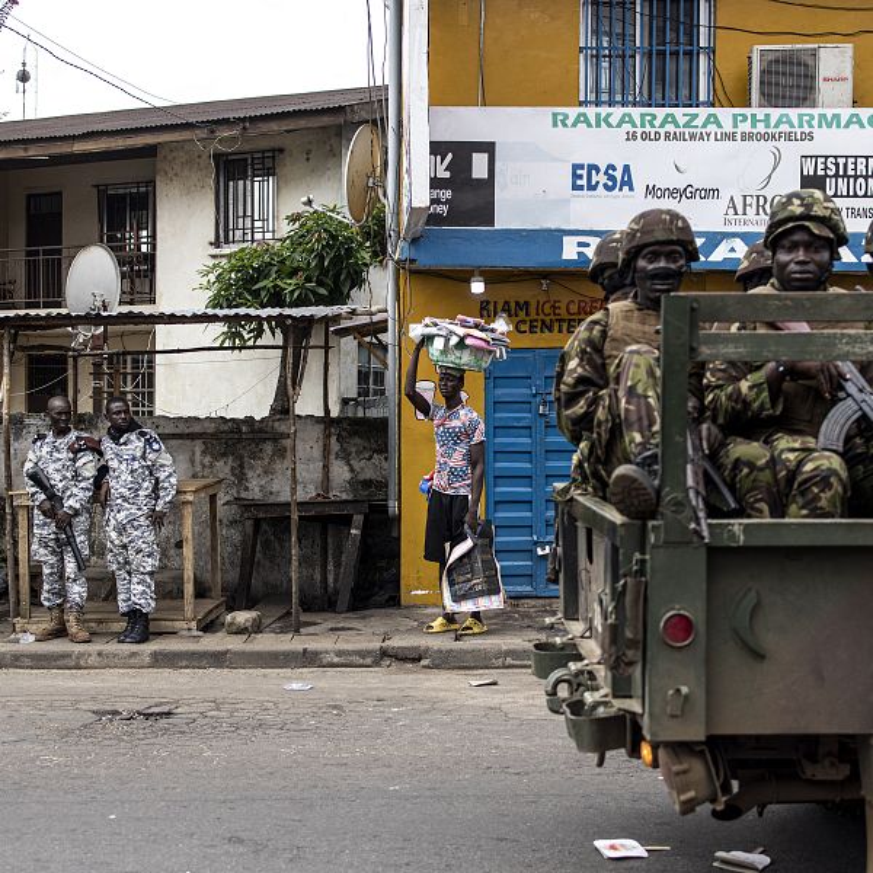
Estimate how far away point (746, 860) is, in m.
4.430
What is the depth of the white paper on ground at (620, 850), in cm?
459.0
